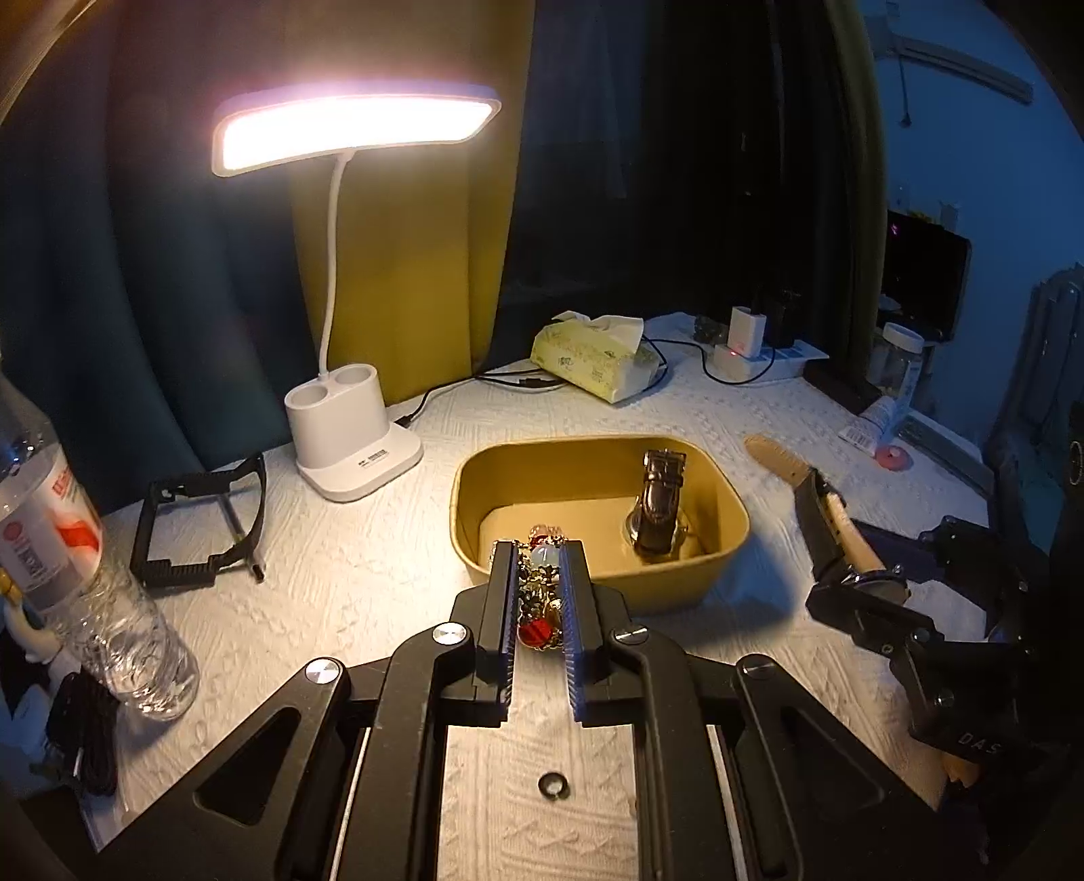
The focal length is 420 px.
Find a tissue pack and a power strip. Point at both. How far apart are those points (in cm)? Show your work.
Tissue pack: pixel (595, 354), depth ~ 41.9 cm
Power strip: pixel (764, 357), depth ~ 48.3 cm
Difference across the image ~ 24.0 cm
Depth difference = 48.3 - 41.9 = 6.4 cm
Distance = sqrt(difference across the image**2 + depth difference**2) = sqrt(24.0**2 + 6.4**2) = 24.8 cm
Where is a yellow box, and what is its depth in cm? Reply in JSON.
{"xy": [655, 585], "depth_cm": 19.6}
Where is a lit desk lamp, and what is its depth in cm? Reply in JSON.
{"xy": [351, 434], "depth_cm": 33.5}
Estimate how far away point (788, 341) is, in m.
0.508
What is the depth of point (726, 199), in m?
0.829
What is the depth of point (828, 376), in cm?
44.8
